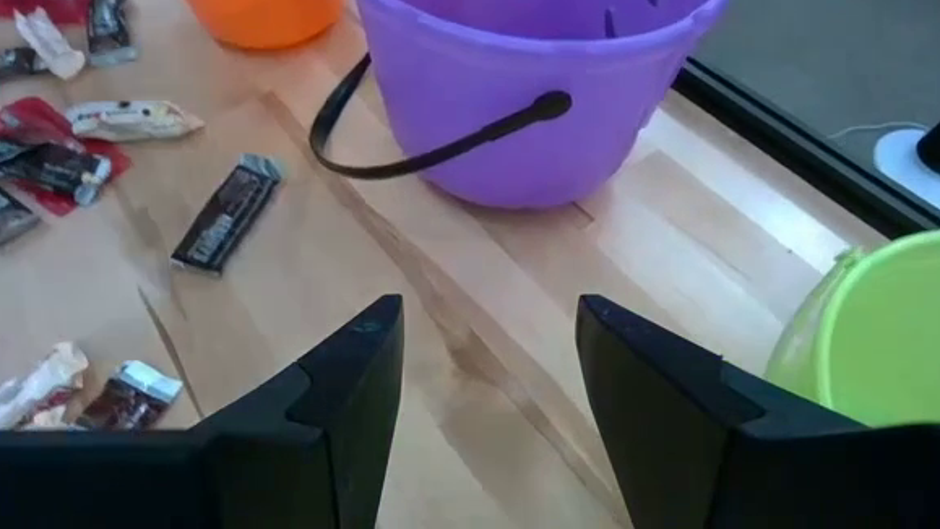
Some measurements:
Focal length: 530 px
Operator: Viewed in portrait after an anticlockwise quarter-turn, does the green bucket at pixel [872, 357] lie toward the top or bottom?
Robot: Top
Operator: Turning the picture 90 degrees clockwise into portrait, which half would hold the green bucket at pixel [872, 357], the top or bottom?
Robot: Bottom
